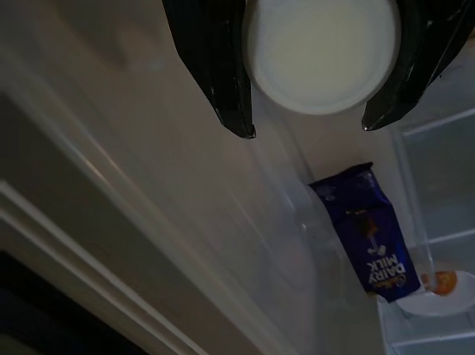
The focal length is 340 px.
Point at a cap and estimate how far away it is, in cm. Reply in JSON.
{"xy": [322, 39], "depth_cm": 7.4}
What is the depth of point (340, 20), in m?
0.072
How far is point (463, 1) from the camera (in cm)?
6.5
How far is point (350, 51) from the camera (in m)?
0.076
